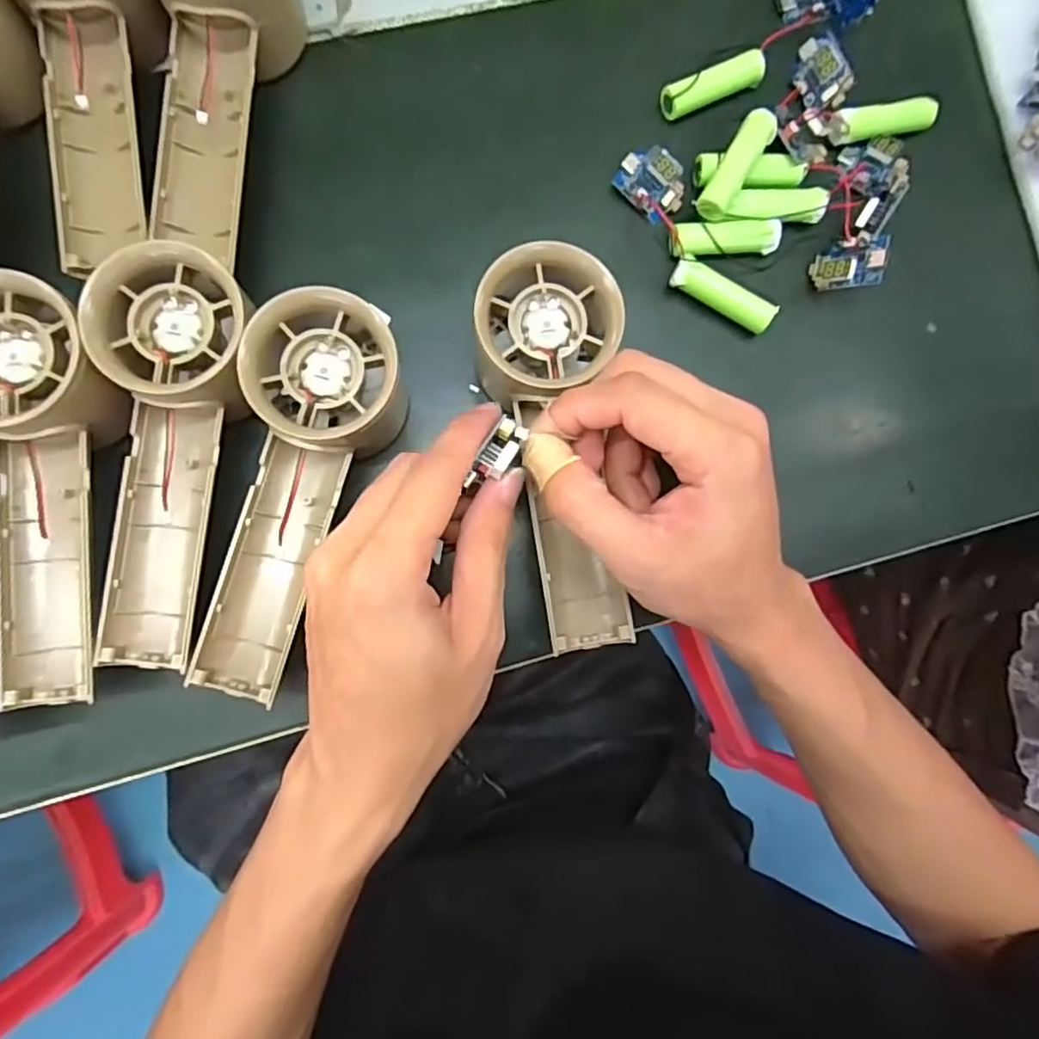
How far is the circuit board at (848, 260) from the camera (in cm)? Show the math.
Opposite edges: (807, 273), (888, 259)
Physical size ≈ 3.8 cm
Apparent size = √((888 - 807)² + (273 - 259)²) = 82 px
Focal length ≈ 640 px
Distance = focal length × physical size / apparent size = 640 × 3.8 / 82 = 29.7 cm
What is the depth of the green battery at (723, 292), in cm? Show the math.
Opposite edges: (674, 268), (771, 323)
Physical size ≈ 5.2 cm
Apparent size = √((771 - 674)² + (323 - 268)²) = 112 px
Distance = focal length × physical size / apparent size = 640 × 5.2 / 112 = 29.7 cm
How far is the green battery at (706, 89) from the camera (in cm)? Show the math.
Opposite edges: (659, 108), (766, 62)
Physical size ≈ 5.5 cm
Apparent size = √((766 - 659)² + (108 - 62)²) = 116 px
Distance = focal length × physical size / apparent size = 640 × 5.5 / 116 = 30.3 cm
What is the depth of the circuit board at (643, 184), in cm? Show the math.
Opposite edges: (625, 155), (680, 208)
Physical size ≈ 3.5 cm
Apparent size = √((680 - 625)² + (208 - 155)²) = 76 px
Distance = focal length × physical size / apparent size = 640 × 3.5 / 76 = 29.5 cm
